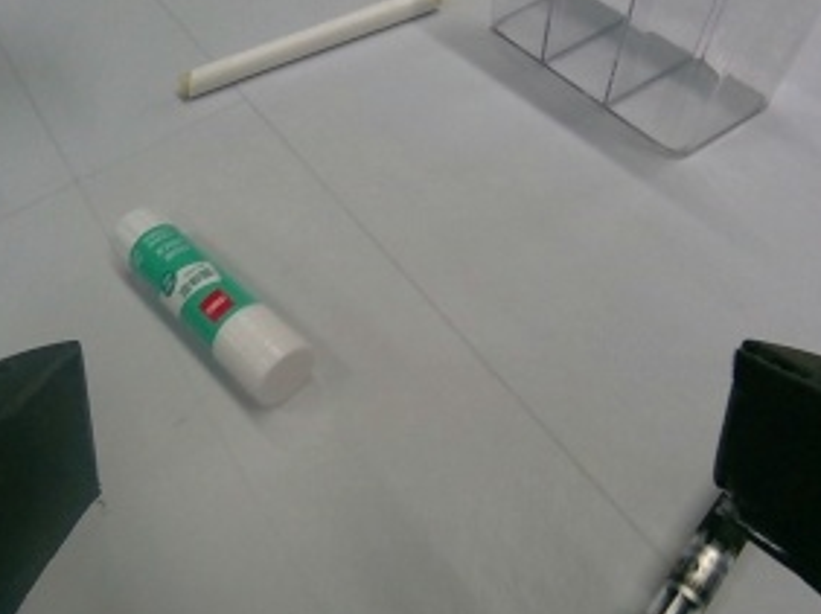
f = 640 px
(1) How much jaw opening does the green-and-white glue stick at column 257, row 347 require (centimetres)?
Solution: Somewhere near 2 cm.
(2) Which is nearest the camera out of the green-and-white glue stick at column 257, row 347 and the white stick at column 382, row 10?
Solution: Going with the green-and-white glue stick.
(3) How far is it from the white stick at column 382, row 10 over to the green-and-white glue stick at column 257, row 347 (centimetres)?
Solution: Looks like 22 cm.
